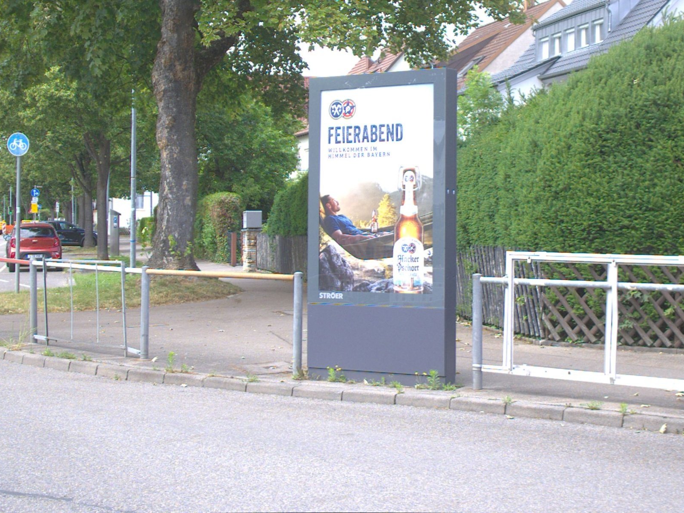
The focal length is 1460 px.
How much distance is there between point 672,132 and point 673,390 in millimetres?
4008

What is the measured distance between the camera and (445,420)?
1100 centimetres

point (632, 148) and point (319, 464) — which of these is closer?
point (319, 464)

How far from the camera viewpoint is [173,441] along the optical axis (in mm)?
9923

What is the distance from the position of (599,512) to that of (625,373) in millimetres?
5348

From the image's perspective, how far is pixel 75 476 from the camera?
8758 mm

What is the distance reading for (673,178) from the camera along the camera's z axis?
547 inches

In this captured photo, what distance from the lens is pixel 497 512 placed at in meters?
7.64

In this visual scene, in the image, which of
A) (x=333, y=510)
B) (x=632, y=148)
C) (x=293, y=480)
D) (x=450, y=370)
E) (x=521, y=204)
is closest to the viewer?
(x=333, y=510)

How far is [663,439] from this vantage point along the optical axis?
9.87m

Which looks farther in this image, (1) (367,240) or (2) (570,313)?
(2) (570,313)

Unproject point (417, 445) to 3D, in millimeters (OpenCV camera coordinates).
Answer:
(501, 1241, 9706)

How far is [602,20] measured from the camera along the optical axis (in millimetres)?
53156

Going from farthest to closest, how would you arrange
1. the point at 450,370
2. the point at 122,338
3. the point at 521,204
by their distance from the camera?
1. the point at 122,338
2. the point at 521,204
3. the point at 450,370

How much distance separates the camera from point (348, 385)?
1216cm

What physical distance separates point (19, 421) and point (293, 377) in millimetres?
2740

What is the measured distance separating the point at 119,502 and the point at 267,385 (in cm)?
454

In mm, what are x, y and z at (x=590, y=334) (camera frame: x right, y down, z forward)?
(2505, 778, 14807)

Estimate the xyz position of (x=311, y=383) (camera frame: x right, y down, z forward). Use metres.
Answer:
(-0.26, 1.07, 12.50)

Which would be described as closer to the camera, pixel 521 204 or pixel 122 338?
pixel 521 204

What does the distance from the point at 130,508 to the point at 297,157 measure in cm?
4345

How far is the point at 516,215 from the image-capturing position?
15.8 m

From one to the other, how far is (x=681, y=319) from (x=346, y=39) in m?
7.12
